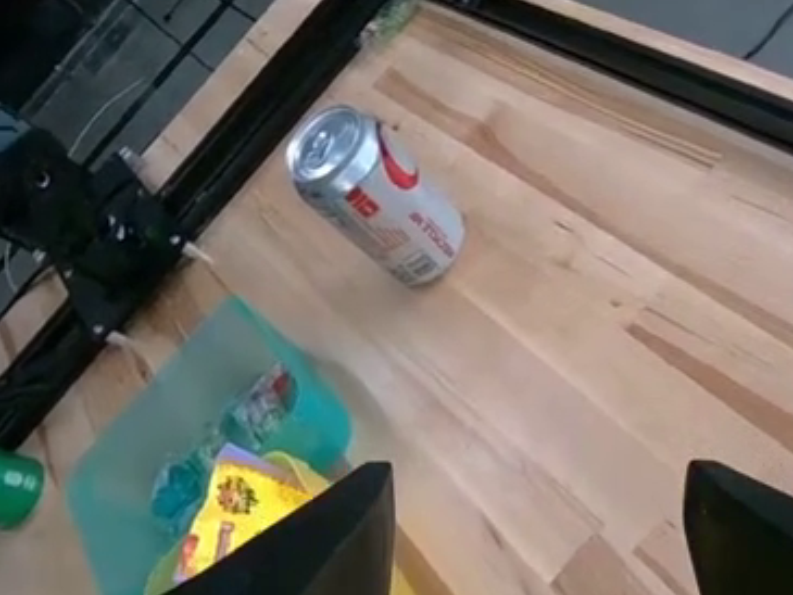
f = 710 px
[request] Tell me the gap between the fingertips and the silver can.
(A) 22.2 centimeters
(B) 33.7 centimeters
[reply] (B)
